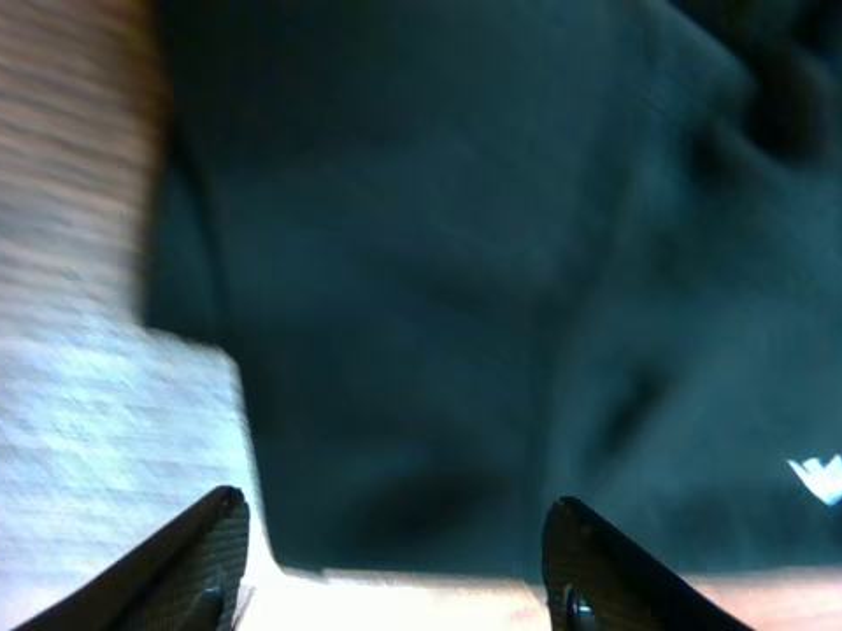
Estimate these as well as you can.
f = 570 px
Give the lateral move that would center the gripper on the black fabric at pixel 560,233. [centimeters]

Right: 3.5 centimeters.

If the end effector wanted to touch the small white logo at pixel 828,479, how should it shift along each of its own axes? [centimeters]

Right: 14.9 centimeters, down: 6.4 centimeters, forward: 8.0 centimeters.

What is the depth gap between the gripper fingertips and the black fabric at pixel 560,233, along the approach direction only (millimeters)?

47 millimeters.

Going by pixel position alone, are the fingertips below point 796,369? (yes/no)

Yes.

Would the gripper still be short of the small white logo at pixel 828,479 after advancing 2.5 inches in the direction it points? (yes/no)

Yes.

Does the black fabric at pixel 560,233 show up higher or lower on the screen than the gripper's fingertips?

Higher.

